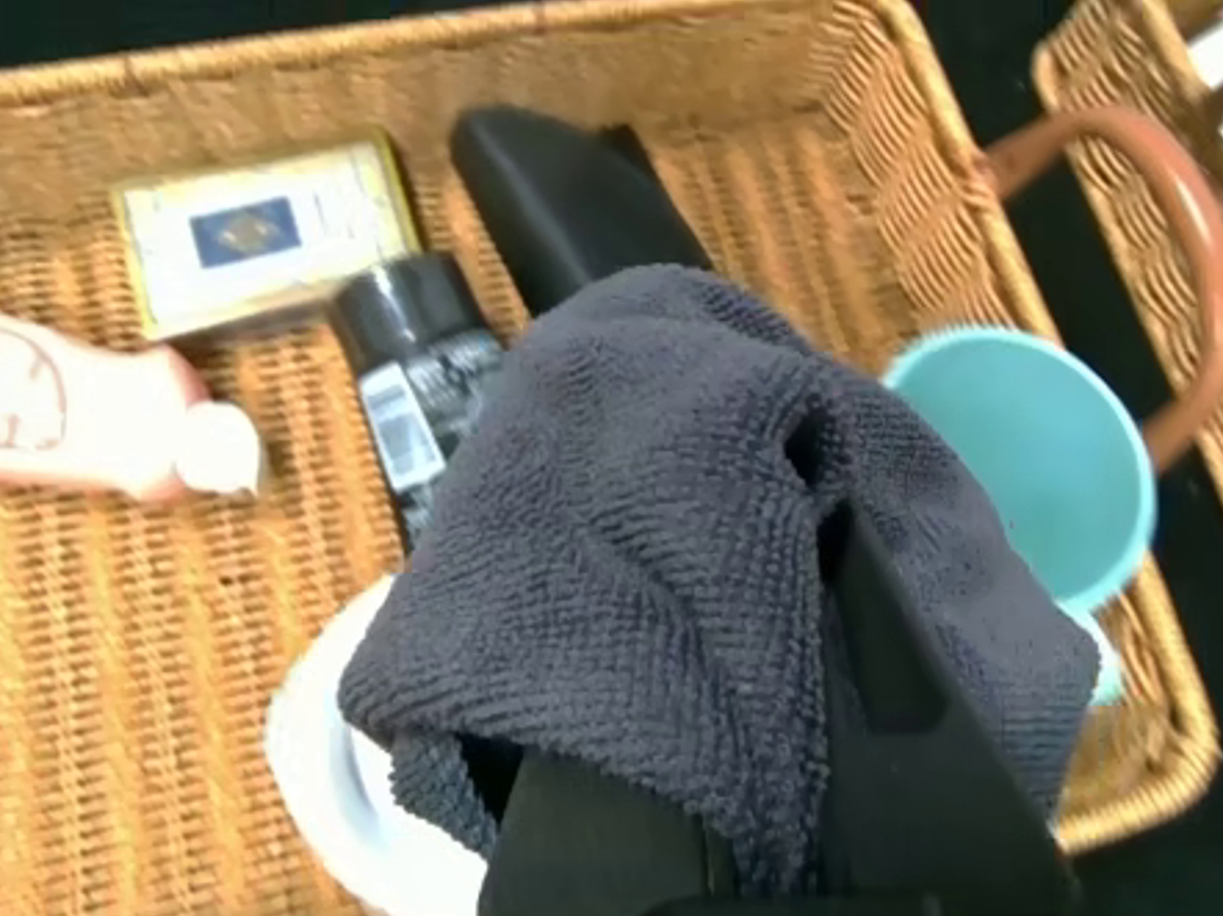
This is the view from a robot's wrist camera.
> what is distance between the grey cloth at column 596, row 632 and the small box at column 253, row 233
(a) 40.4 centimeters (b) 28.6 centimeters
b
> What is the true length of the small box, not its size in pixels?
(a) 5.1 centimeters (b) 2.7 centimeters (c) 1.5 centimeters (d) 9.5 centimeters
d
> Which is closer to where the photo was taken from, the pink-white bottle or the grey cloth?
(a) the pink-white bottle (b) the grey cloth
b
